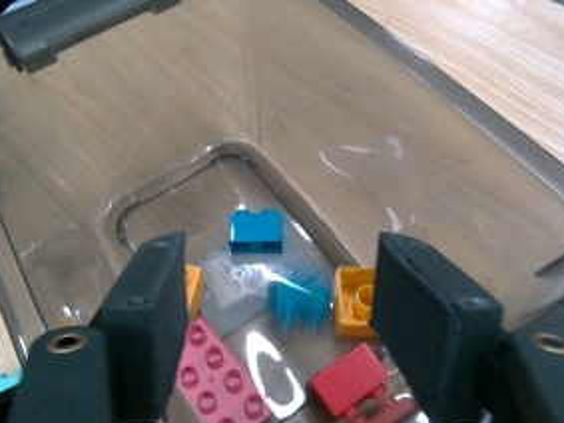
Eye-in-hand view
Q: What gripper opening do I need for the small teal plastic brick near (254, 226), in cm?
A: Roughly 3.1 centimeters
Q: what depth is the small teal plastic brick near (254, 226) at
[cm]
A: Roughly 26.0 centimeters
